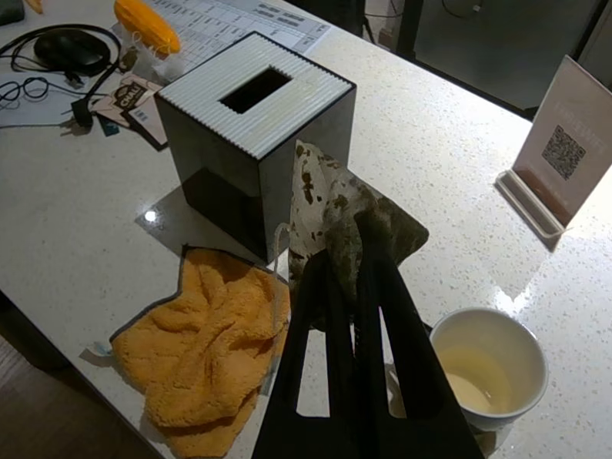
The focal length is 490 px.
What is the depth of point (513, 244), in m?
0.55
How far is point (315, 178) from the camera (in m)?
0.12
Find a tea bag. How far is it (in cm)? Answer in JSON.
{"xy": [335, 197], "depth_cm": 11.3}
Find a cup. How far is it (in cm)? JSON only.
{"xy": [489, 353], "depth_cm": 42.2}
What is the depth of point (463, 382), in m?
0.45
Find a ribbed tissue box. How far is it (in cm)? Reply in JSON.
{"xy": [256, 98], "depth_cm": 47.7}
